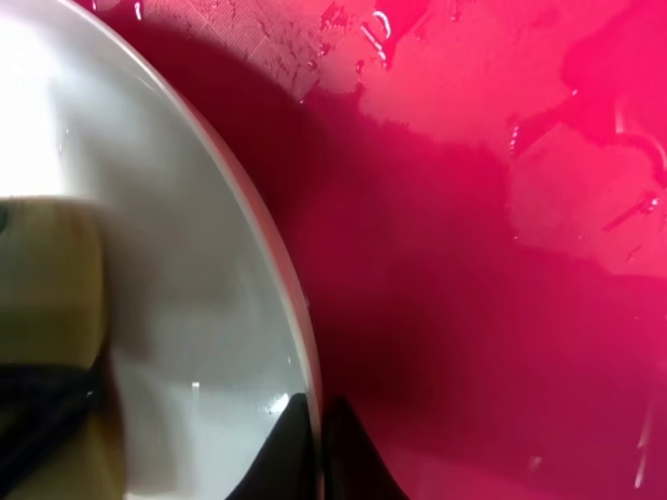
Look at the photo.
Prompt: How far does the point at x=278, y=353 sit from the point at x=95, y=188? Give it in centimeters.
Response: 6.2 cm

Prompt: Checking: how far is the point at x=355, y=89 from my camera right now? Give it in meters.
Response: 0.086 m

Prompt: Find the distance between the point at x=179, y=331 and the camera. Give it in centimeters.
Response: 10.9 cm

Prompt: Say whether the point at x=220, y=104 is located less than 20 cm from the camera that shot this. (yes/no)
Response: yes

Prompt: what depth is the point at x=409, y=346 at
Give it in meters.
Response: 0.093 m

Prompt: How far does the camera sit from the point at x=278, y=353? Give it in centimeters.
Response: 10.0 cm

